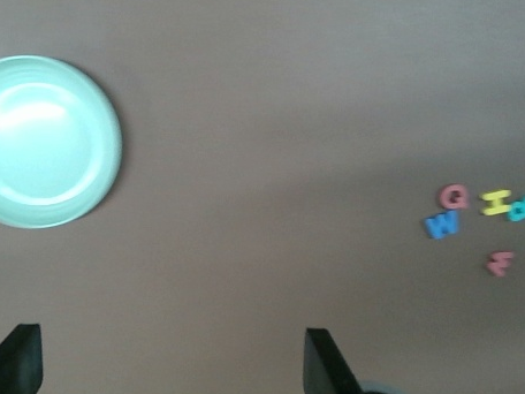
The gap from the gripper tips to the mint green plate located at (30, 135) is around 0.429 metres.
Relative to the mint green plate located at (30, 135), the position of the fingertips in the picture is lower.
